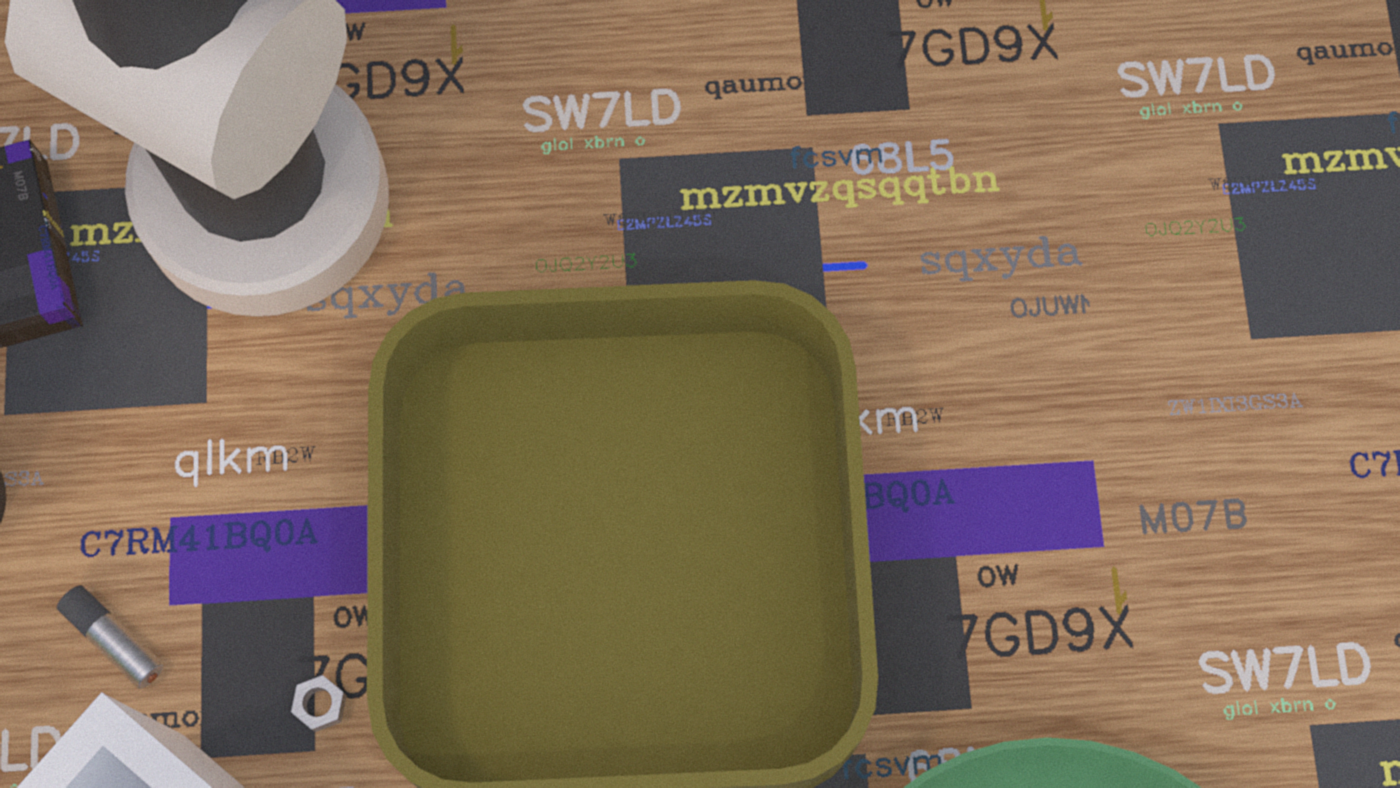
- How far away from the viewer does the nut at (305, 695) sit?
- 0.828 meters
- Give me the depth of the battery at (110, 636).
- 0.829 meters
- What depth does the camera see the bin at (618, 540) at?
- 0.853 meters
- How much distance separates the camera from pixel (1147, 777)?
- 0.789 meters
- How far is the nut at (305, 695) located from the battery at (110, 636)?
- 0.084 meters
